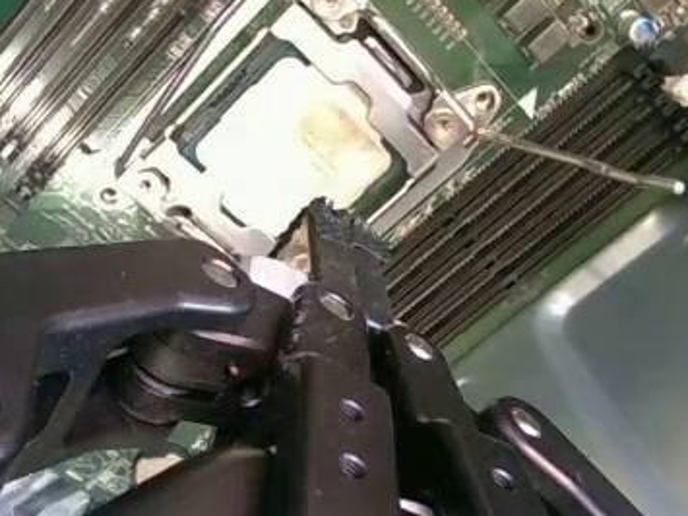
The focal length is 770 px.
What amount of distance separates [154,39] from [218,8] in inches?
0.73

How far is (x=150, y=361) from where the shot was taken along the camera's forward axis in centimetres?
10.4

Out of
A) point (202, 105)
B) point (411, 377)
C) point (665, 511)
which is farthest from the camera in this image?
point (202, 105)

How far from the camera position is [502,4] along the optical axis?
0.208m

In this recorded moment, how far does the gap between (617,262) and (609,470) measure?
0.074 m

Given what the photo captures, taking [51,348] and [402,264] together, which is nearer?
[51,348]

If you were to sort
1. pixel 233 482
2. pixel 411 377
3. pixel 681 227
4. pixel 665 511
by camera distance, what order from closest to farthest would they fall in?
1. pixel 233 482
2. pixel 411 377
3. pixel 665 511
4. pixel 681 227

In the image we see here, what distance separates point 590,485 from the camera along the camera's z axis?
11.2 centimetres

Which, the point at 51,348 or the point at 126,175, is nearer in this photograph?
the point at 51,348

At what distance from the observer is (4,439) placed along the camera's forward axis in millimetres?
65

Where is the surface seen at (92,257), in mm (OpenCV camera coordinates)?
(-33, 0, 98)

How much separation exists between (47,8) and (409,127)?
0.099 meters

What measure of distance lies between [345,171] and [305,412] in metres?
0.137

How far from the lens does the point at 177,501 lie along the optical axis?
73 millimetres

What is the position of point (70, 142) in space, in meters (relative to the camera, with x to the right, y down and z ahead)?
(-0.076, -0.032, 0.210)

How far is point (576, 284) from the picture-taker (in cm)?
24.7

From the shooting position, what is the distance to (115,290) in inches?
3.73

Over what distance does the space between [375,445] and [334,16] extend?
0.140 m

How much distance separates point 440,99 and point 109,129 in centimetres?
9.1

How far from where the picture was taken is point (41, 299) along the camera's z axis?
3.34 inches

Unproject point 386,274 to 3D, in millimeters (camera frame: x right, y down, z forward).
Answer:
(13, 5, 240)

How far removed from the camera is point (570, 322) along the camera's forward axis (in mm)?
240

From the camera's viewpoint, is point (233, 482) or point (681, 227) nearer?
point (233, 482)
